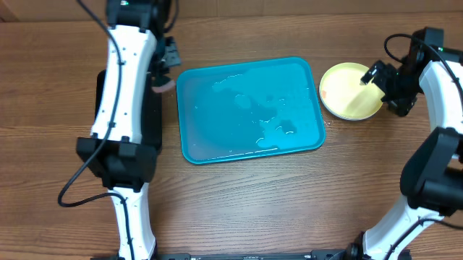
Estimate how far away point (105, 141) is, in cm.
55.8
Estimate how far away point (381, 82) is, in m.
0.784
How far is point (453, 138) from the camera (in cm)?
46.8
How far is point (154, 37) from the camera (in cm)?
54.6
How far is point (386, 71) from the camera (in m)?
0.790
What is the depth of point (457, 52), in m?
0.612
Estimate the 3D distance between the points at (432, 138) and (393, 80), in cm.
30.4
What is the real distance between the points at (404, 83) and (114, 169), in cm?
61.6
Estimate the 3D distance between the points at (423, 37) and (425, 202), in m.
0.360
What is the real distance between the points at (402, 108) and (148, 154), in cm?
59.9
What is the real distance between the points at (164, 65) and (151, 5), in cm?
18.2
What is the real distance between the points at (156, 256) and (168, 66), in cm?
40.4
